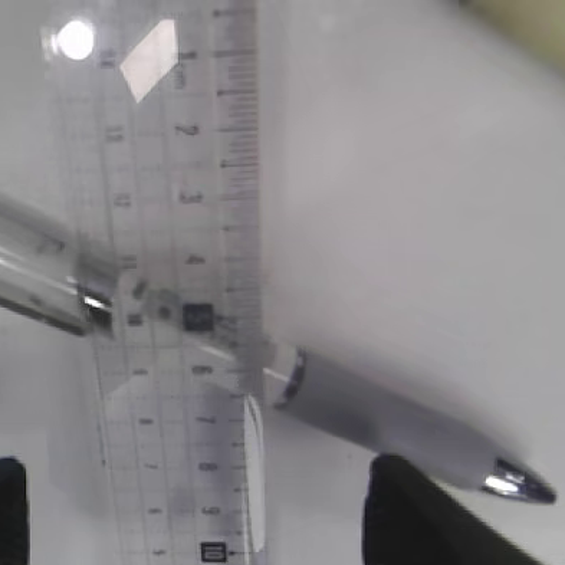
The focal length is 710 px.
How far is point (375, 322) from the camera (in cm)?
12.2
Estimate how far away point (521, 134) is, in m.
0.111
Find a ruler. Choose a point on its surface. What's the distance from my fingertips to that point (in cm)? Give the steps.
Where the fingertips would meet: at (197, 509), depth ≈ 12.0 cm
Ruler: at (151, 78), depth ≈ 10.6 cm
Ahead = object depth - fingertip depth = 10.6 - 12.0 = -1.4 cm
Right of the fingertips ≈ -0.7 cm
Down from the fingertips ≈ -6.8 cm
Distance = √(ahead² + right² + down²) = √((-1.4)² + (-0.7)² + (-6.8)²) = 7.0 cm
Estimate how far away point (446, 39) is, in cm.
10.6
